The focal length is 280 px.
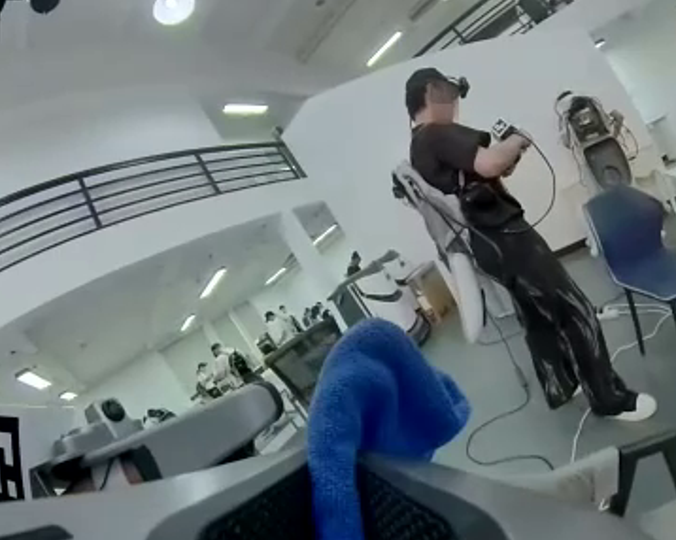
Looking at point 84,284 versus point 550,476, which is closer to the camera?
point 550,476

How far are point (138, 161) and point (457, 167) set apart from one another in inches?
140.27

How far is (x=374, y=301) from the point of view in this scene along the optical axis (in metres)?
3.082

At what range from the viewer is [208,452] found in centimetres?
11.1

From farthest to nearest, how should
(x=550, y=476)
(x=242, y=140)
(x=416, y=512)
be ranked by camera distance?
(x=242, y=140) > (x=550, y=476) > (x=416, y=512)

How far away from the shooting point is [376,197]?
3.777 m

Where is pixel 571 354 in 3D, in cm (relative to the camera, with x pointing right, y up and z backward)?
(98.8, -32.5, -96.6)

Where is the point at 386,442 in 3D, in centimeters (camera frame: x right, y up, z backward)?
(1.9, -6.6, -9.7)

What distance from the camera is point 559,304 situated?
36.66 inches

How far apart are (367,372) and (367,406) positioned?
0.50 inches

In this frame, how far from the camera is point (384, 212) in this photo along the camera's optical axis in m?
3.778

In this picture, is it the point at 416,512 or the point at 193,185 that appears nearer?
the point at 416,512

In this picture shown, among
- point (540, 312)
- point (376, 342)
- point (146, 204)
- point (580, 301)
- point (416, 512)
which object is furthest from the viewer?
point (146, 204)

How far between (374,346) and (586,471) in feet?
1.829

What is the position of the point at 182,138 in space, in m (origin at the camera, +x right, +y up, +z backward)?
(-2.105, 1.839, -3.551)

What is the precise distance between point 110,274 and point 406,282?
3072 mm

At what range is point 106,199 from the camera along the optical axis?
261.7 cm

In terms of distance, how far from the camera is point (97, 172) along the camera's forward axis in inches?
102.87

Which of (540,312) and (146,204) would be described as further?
(146,204)

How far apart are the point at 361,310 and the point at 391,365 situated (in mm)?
2997

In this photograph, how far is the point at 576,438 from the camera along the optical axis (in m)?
0.897

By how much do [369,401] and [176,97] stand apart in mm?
5168

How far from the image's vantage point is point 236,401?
0.411ft
